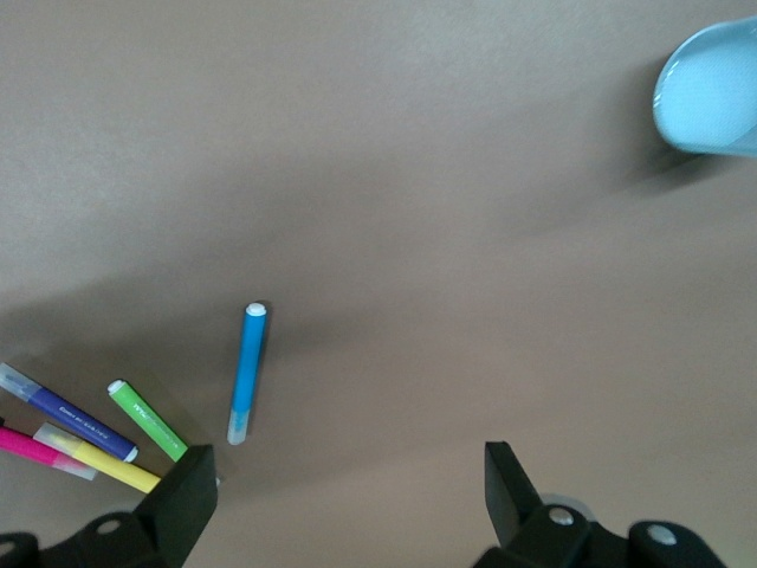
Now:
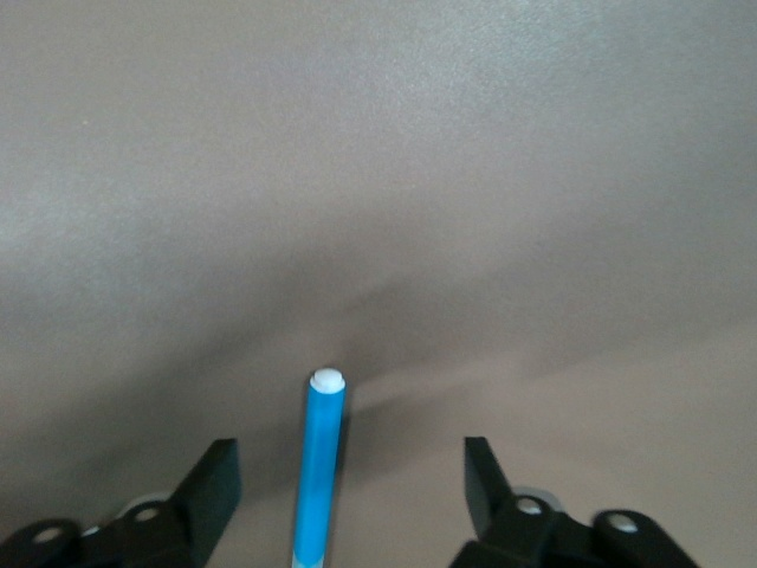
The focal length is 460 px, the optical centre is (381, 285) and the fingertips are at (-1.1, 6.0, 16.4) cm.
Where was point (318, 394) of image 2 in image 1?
[250, 317]
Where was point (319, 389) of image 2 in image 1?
[251, 314]
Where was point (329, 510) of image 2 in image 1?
[253, 385]
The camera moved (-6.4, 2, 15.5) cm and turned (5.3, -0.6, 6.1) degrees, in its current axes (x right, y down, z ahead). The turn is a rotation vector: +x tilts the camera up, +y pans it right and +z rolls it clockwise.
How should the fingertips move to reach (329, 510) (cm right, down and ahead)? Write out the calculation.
In image 1: (253, 385)
Lens distortion: small
Corrected for the turn = (253, 385) rotated by (-5.3, 0.6, -6.1) degrees = (269, 443)
Shift in y = 443 - 510 = -67 px
Pixels from centre = 443 - 285 = 158 px
Depth = (focal length · move down - pixels from centre · move ahead) / shift = (460 · 2 - 158 · 15.5) / (-67) = (920 - 2449) / (-67) = -1529 / (-67) = 22.8 cm
Right of the camera = (x - centre x) · depth / focal length = (329 - 381) · 22.8 / 460 = -2.6 cm
Down from the camera = (y - centre y) · depth / focal length = (510 - 285) · 22.8 / 460 = 11.2 cm
Offset = (right, down, depth) - fingertips = (-2.6, 11.2, 22.8) - (-1.1, 6.0, 16.4) = (-1.5, 5.2, 6.4) cm
Is that point where the fingertips would close? no
